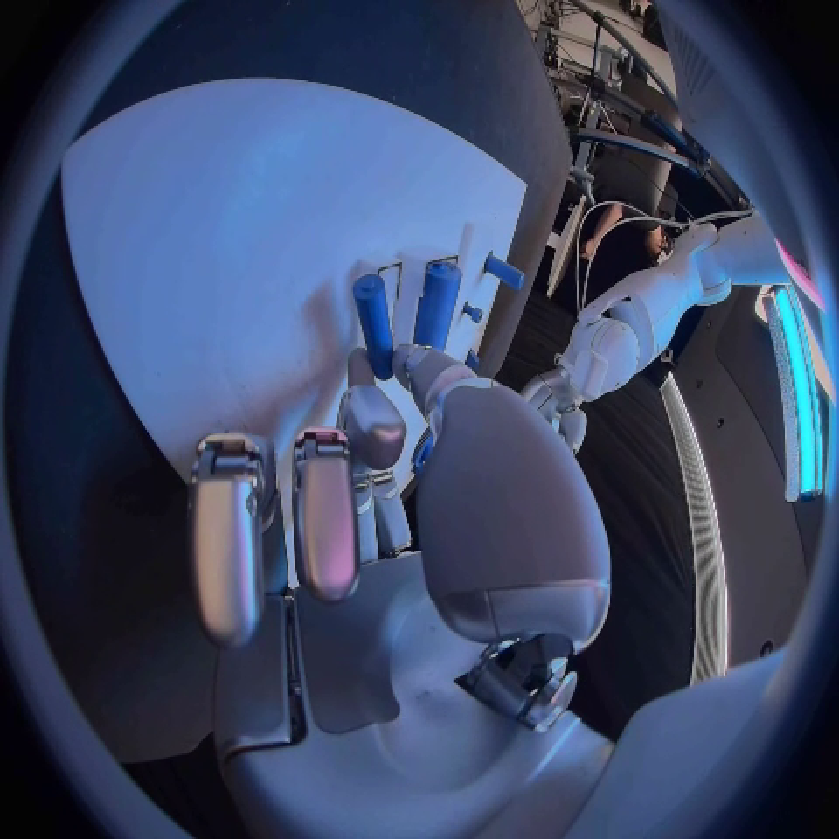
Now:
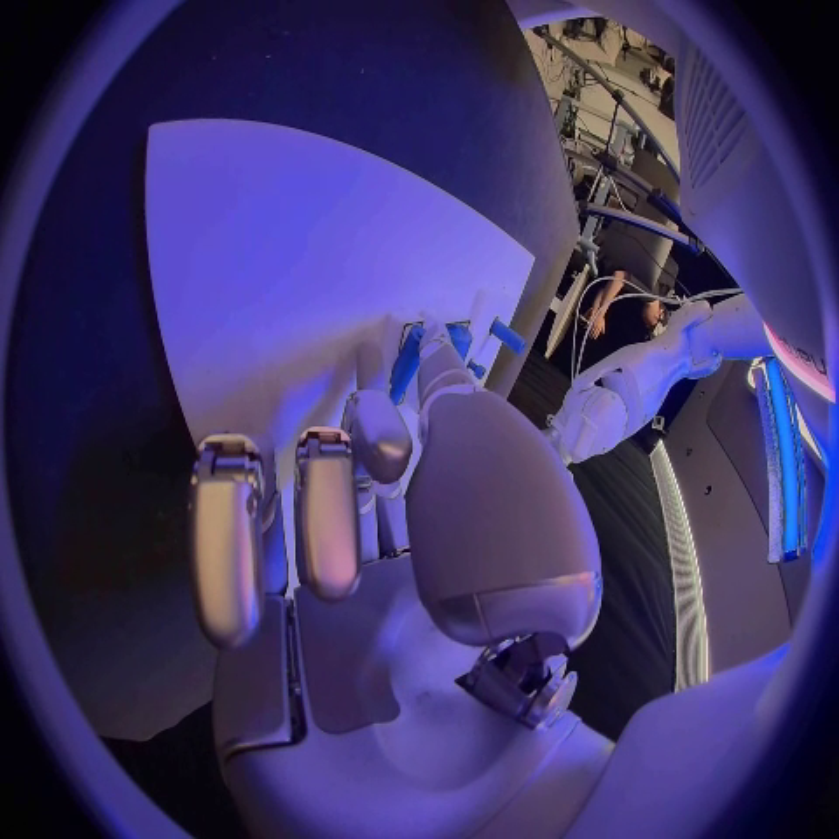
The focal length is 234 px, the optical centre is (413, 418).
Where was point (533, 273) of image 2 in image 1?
[527, 202]
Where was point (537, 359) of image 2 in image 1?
[539, 299]
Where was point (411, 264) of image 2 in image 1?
[381, 200]
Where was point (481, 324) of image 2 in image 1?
[473, 260]
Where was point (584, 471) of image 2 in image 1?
[597, 409]
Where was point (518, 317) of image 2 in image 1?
[515, 251]
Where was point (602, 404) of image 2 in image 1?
[611, 337]
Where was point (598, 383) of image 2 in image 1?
[606, 315]
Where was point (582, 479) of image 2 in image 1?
[595, 418]
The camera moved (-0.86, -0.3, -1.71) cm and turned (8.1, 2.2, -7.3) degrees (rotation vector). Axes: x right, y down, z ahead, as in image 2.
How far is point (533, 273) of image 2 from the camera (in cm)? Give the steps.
In image 1: (527, 202)
Lens distortion: too large to triangulate
Depth by eye: about 32.8 cm
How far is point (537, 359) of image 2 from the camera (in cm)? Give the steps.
In image 1: (539, 299)
Lens distortion: too large to triangulate
Depth by eye: about 214.5 cm
